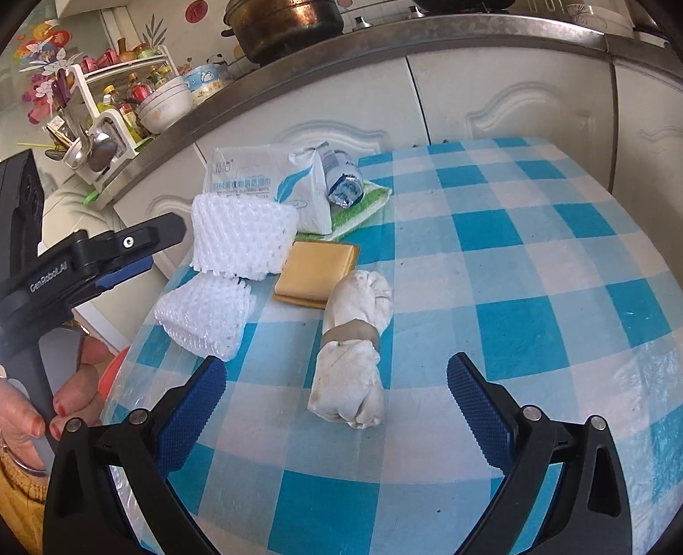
Point to the yellow flat packet. -> [317, 271]
Is the knotted white wad more than 90 mm from where the picture was taken? Yes or no? -> yes
What's the depth to the small plastic bottle seen at [344, 176]? -> 233 mm
